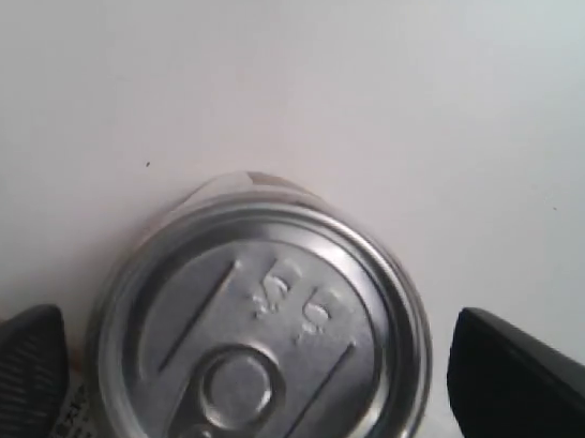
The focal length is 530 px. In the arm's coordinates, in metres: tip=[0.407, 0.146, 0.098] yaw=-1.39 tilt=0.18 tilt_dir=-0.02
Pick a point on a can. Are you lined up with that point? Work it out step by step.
Can: at (258, 367)
Going straight down, the gripper lands at: (258, 372)
Gap right in the picture ≈ -0.001 m
Gap up in the picture ≈ 0.006 m
Picture right, in the arm's axes = (cos(yaw), sin(yaw)) = (cos(-1.39), sin(-1.39)) = (0.180, -0.984)
Picture up, in the arm's axes = (-sin(yaw), cos(yaw)) = (0.984, 0.180)
Move = gap right × picture right + gap up × picture up = -0.001 × (0.180, -0.984) + 0.006 × (0.984, 0.180) = (0.006, 0.002) m
New position = tip + move = (0.407, 0.146) + (0.006, 0.002) = (0.413, 0.148) m
Distance to move = √(0.006² + 0.002²) = 0.006 m
Lined up (within 0.02 m)? 0.006 < 0.02, so yes
